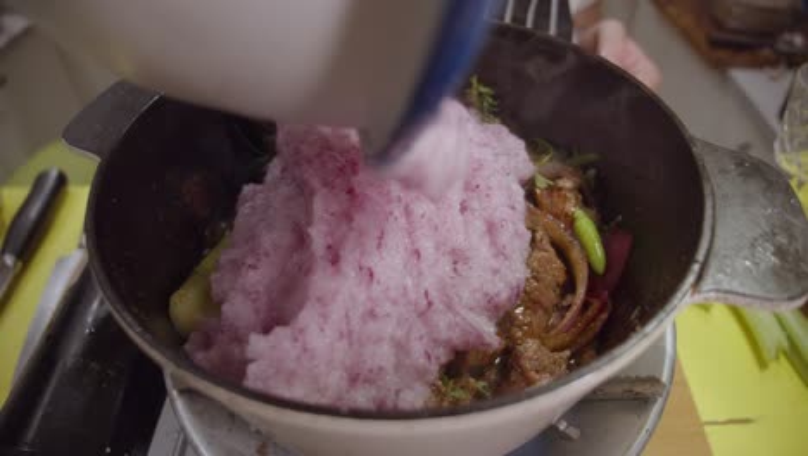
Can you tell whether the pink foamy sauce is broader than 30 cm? No
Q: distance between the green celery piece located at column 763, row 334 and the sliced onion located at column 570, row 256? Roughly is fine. Approximately 13 cm
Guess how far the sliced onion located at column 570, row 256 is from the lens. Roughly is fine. Approximately 54 cm
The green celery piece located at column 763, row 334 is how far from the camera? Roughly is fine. Approximately 58 cm
